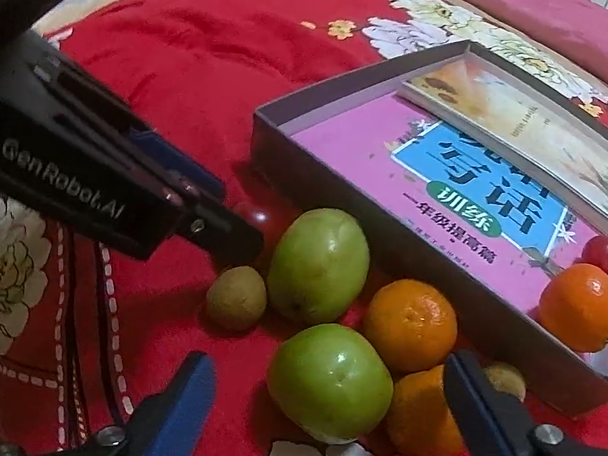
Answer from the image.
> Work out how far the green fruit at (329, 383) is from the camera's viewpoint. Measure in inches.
4.4 in
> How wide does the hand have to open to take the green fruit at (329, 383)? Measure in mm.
40 mm
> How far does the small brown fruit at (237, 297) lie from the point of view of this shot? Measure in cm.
14.9 cm
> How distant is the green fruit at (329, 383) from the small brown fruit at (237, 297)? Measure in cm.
5.6 cm
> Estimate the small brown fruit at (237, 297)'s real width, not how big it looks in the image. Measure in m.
0.024 m
